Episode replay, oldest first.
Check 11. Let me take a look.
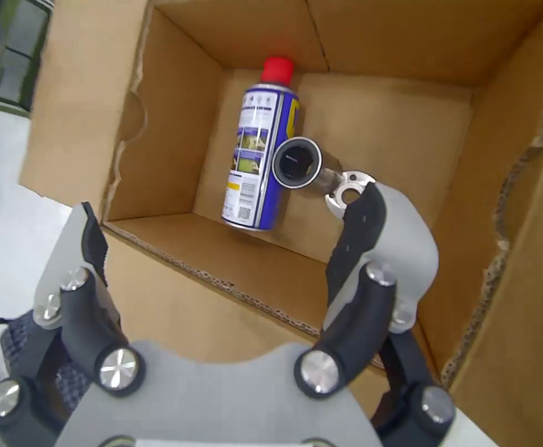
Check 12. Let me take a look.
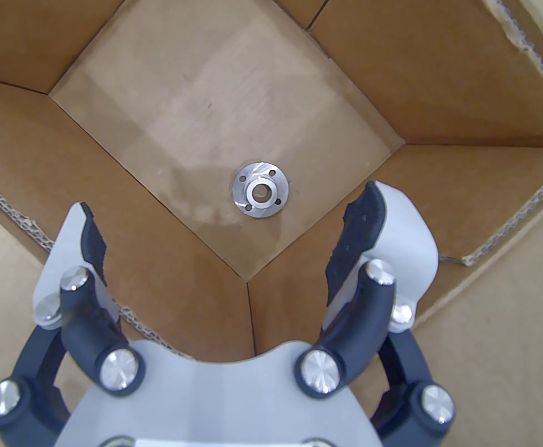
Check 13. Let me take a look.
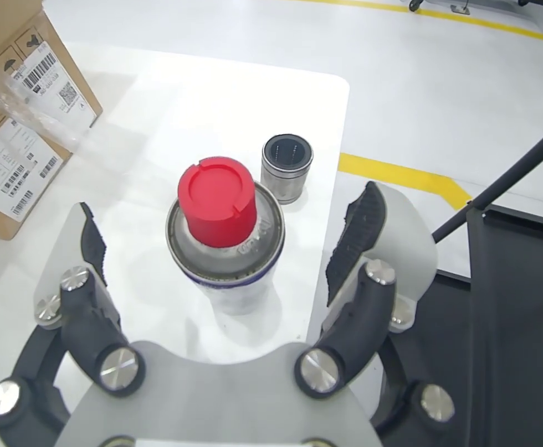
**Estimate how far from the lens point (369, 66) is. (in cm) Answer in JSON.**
{"estimate_cm": 151.3}

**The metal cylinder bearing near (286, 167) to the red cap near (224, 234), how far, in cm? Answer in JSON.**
{"estimate_cm": 16.8}

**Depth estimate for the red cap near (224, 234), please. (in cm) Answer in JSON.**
{"estimate_cm": 11.3}

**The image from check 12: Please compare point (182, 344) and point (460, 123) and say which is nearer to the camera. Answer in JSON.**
{"estimate": "point (182, 344)"}

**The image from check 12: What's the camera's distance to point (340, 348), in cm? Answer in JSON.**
{"estimate_cm": 7.1}

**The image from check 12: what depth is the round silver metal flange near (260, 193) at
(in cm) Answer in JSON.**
{"estimate_cm": 27.2}

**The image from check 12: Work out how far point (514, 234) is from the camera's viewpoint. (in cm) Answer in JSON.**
{"estimate_cm": 14.1}

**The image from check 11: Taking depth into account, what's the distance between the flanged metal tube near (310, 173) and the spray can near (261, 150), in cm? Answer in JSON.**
{"estimate_cm": 6.0}

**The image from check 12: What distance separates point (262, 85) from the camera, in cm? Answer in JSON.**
{"estimate_cm": 24.1}

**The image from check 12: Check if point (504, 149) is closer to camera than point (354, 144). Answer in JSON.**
{"estimate": true}

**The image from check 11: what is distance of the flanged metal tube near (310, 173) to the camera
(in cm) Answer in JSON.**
{"estimate_cm": 25.5}

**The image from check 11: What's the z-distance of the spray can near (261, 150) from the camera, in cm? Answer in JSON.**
{"estimate_cm": 27.7}

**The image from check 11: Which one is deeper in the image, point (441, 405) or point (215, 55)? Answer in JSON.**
{"estimate": "point (215, 55)"}

